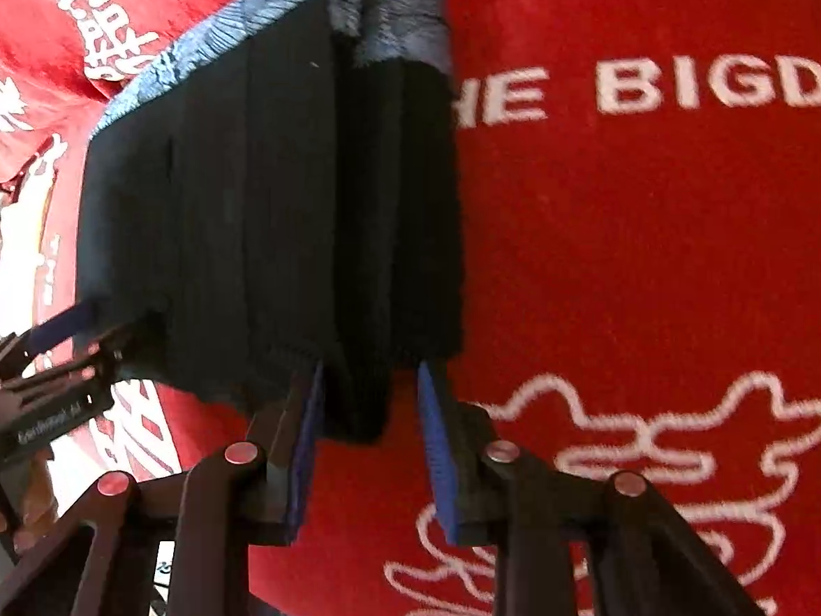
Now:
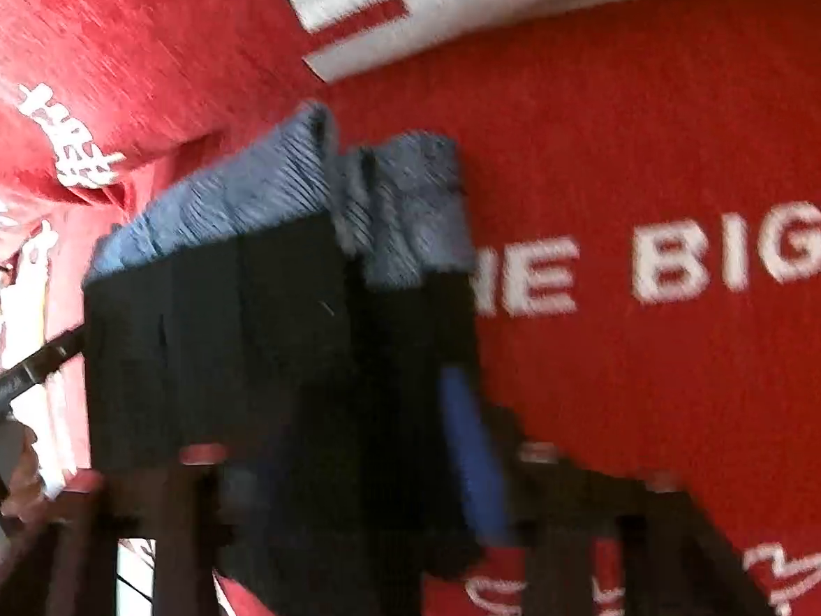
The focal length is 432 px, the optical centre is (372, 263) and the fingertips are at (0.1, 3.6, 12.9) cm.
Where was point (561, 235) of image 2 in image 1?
[534, 65]
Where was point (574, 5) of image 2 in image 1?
out of view
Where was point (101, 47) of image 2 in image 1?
out of view
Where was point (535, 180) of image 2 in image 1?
[514, 29]
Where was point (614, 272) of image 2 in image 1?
[579, 91]
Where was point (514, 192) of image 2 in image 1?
[496, 38]
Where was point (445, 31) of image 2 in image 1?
out of view
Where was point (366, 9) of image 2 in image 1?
out of view
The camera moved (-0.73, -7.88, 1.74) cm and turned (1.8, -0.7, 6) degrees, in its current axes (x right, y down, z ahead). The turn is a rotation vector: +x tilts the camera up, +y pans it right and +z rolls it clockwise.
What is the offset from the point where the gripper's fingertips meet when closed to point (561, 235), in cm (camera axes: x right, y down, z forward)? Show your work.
Match in image 1: (534, 65)
Lens distortion: too large to triangulate
Depth ≈ 15.2 cm
Right of the camera ≈ 7.2 cm
Down from the camera ≈ -1.1 cm
From the fingertips = (right, down, depth) - fingertips = (7.2, -1.1, 15.2) - (0.1, 3.6, 12.9) = (7.1, -4.7, 2.3) cm
Would the fingertips close on that exact spot? no
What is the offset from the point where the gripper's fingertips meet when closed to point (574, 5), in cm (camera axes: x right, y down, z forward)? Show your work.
Match in image 1: out of view, so can't triangulate
Depth ≈ 15.5 cm
Right of the camera ≈ 9.2 cm
Down from the camera ≈ -11.8 cm
From the fingertips = (right, down, depth) - fingertips = (9.2, -11.8, 15.5) - (0.1, 3.6, 12.9) = (9.1, -15.4, 2.6) cm
Would the fingertips close on that exact spot? no
